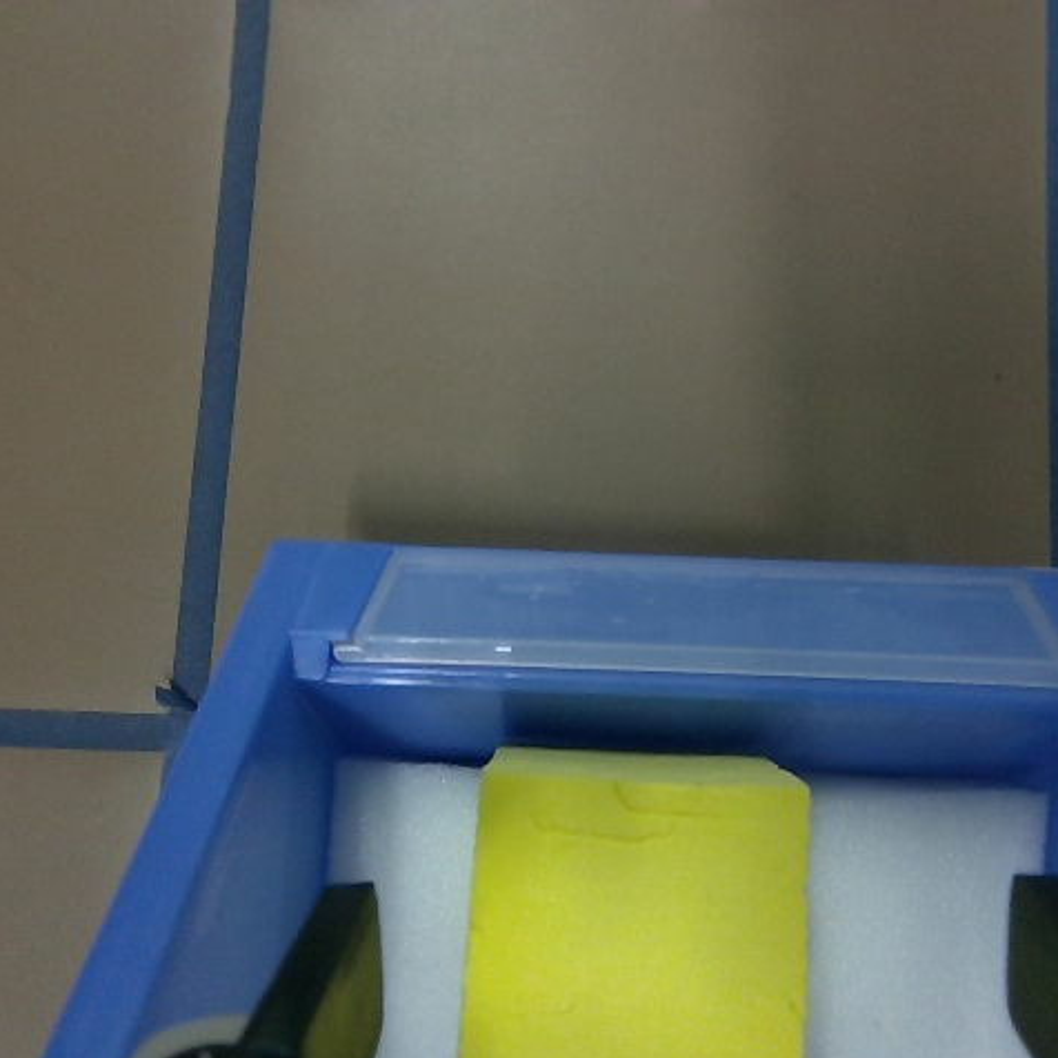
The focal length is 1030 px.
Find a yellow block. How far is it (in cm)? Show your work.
Pixel: (641, 879)
Edges: (472, 907), (805, 912)
Apparent span = sqrt((805 - 472)^2 + (912 - 907)^2) = 333 px
Actual span ≈ 6.5 cm
Depth = focal length * actual span / apparent span = 1030 * 6.5 / 333 = 20.1 cm
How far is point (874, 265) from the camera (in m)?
0.305
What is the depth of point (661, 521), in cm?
29.5
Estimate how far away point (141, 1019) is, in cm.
15.8
